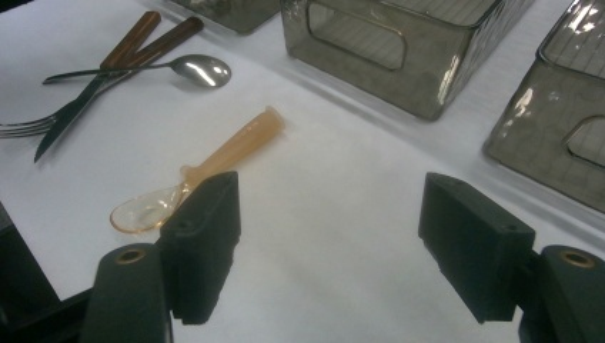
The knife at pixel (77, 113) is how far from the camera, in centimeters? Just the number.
25.6

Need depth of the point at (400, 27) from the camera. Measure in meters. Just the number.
0.191

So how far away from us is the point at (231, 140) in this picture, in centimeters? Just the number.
21.9

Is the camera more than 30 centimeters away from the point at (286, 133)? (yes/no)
no

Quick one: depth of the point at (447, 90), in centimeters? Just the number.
20.8

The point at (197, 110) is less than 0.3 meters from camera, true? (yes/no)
yes

